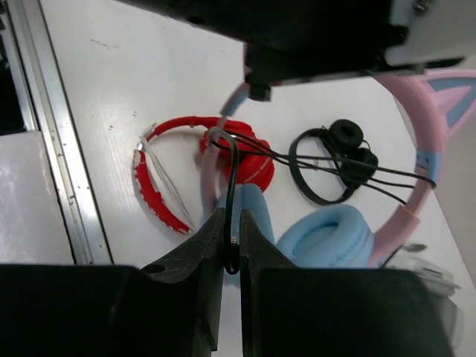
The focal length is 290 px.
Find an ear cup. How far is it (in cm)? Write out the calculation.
Pixel: (332, 237)
Edges: (282, 236), (372, 236)
Span in pixels = 372 - 282 = 90 px
True span ≈ 7.4 cm
Depth = focal length × true span / span in pixels = 290 × 7.4 / 90 = 23.8 cm
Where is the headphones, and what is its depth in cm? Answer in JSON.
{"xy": [255, 169], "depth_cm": 42.2}
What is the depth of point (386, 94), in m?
0.709
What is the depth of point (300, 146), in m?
0.561
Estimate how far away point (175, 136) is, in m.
0.464
